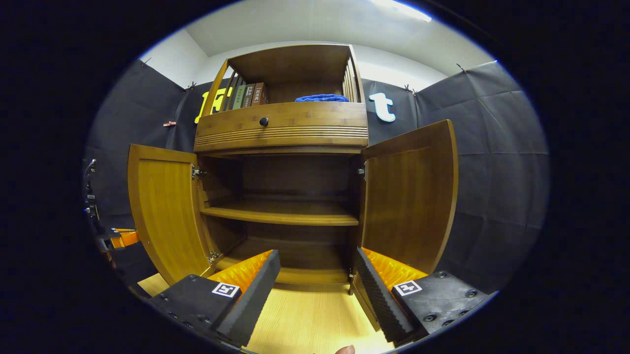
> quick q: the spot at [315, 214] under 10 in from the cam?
No
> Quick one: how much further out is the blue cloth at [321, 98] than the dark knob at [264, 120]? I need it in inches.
About 4 in
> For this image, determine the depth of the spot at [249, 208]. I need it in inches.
About 22 in
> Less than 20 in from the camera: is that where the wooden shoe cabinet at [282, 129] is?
Yes
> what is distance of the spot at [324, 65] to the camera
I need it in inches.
About 23 in
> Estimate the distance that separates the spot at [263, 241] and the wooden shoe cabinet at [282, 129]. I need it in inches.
About 27 in
